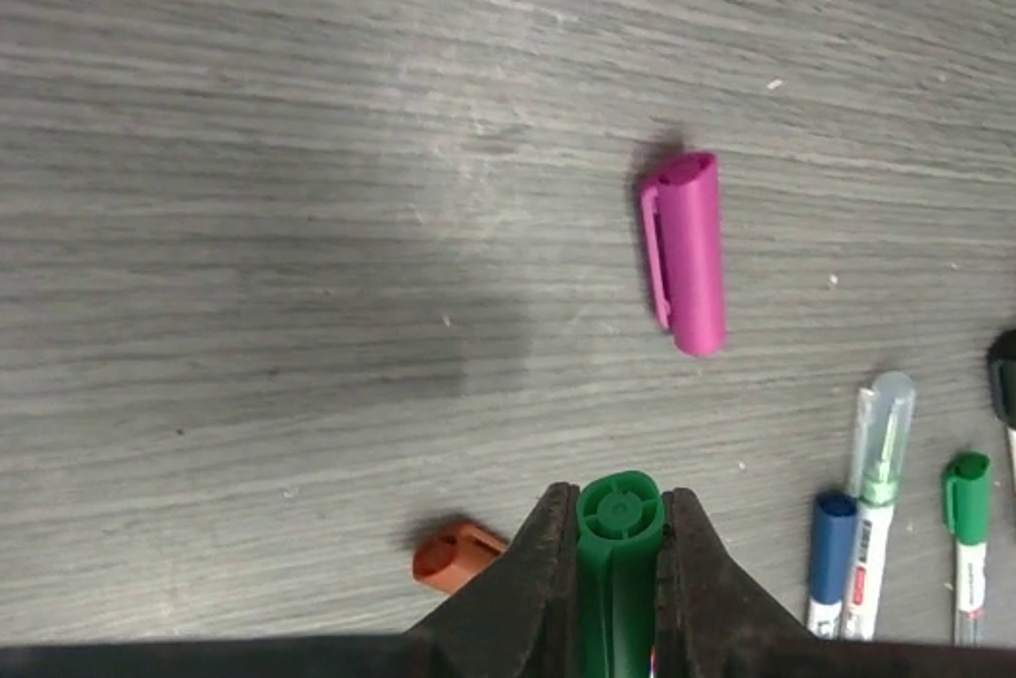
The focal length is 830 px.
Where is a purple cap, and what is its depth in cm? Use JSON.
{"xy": [678, 187], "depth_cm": 14.8}
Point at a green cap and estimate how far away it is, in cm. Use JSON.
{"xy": [968, 494], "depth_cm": 27.4}
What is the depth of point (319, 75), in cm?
11.8
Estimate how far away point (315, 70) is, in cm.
11.7
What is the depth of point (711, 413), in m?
0.199
